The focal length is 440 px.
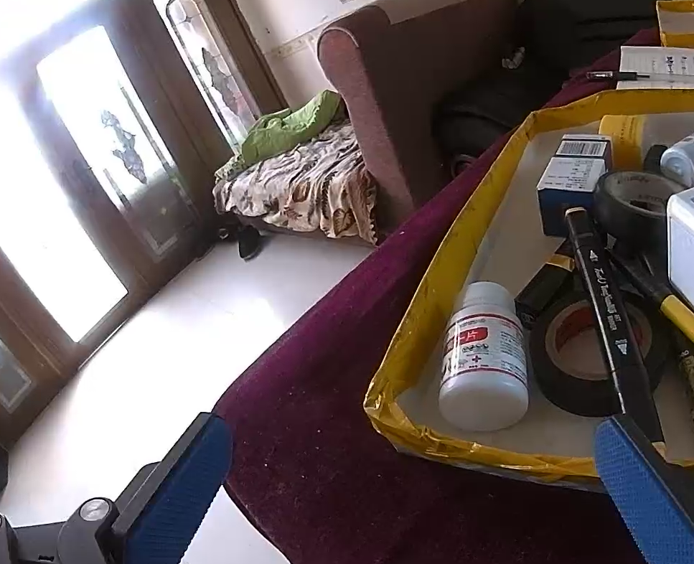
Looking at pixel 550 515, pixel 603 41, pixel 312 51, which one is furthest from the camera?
pixel 312 51

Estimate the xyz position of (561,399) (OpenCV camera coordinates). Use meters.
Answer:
(0.083, 0.047, 0.155)

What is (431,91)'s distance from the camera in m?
1.336

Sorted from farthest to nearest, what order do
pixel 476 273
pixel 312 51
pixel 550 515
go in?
pixel 312 51
pixel 476 273
pixel 550 515

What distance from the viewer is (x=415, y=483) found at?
0.159m

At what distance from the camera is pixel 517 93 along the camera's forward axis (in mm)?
1245

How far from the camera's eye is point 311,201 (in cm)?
182.6

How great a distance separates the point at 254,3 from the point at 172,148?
47.90 inches

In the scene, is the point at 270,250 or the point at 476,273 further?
the point at 270,250

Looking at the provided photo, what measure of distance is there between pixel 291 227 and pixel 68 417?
1.734 m

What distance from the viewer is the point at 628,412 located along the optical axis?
11.6cm

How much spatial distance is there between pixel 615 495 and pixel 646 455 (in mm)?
15

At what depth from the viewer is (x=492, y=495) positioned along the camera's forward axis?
0.459 ft

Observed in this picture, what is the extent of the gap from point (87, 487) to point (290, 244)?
1606 millimetres

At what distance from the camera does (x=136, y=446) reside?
1.636 m

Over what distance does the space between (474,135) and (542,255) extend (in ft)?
3.860

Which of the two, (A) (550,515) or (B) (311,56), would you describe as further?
(B) (311,56)

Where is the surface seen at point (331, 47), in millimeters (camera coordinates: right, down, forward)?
(-67, -712, 1214)

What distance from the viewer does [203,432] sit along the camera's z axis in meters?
0.100

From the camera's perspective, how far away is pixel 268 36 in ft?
9.477

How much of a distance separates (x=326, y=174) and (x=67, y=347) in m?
2.117

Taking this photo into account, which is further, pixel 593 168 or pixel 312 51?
pixel 312 51

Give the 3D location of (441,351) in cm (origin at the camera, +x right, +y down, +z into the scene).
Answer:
(4.2, 3.2, 19.6)
